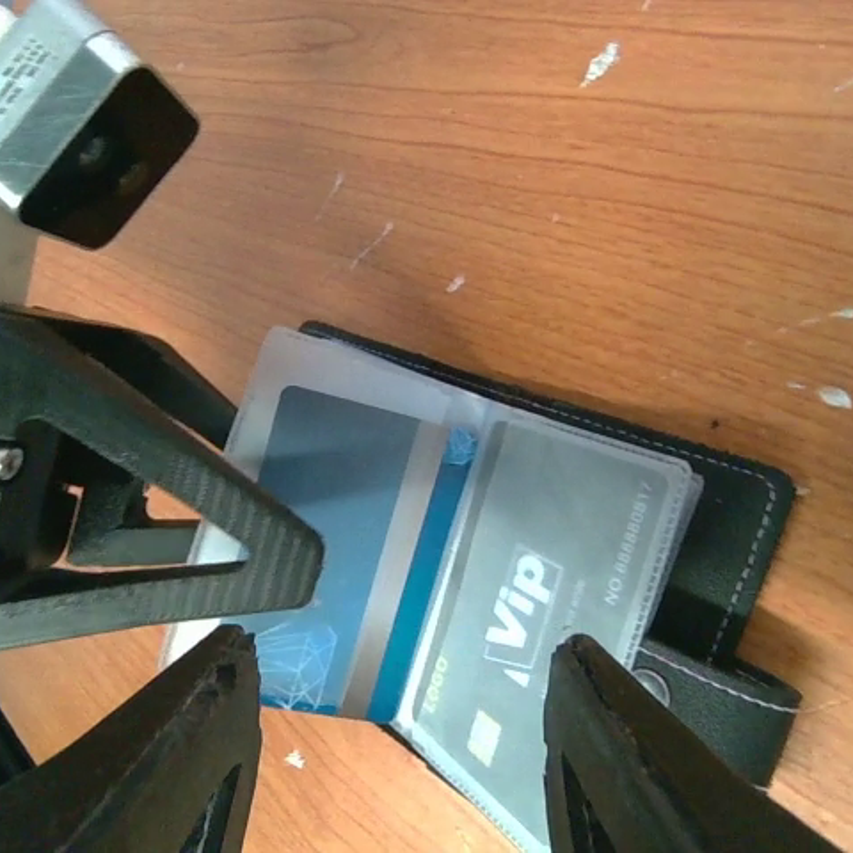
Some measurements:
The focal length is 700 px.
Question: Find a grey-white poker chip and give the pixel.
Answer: No grey-white poker chip visible

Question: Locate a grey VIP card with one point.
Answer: [569, 569]

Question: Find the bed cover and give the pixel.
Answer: Not in view

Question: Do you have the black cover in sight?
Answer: Yes

